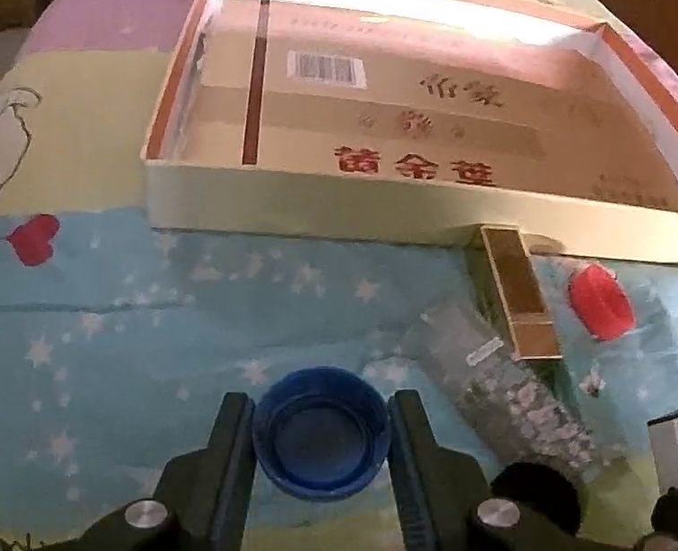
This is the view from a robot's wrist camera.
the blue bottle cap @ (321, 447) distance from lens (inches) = 4.7
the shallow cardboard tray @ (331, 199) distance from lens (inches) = 7.8
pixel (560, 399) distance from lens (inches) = 7.1
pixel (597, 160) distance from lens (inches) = 11.1
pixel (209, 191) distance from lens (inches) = 7.5
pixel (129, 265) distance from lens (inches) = 7.4
